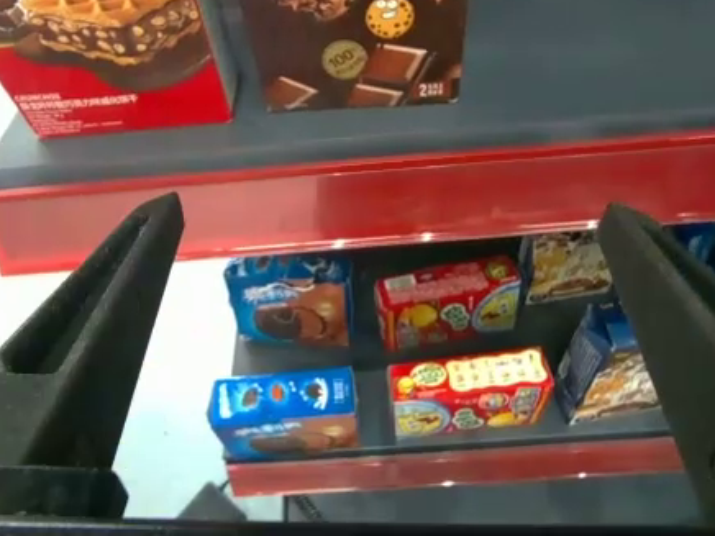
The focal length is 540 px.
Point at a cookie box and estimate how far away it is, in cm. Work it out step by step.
Pixel: (348, 28)
Endpoints: (245, 29), (464, 29)
Apparent size = 464 - 245 = 219 px
Real size ≈ 8.8 cm
Distance from the camera = focal length · real size / apparent size = 540 · 8.8 / 219 = 21.7 cm
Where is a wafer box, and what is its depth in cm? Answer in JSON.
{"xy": [92, 28], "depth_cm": 20.4}
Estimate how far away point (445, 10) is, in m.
0.205
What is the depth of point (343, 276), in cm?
53.7
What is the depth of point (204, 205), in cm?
22.9
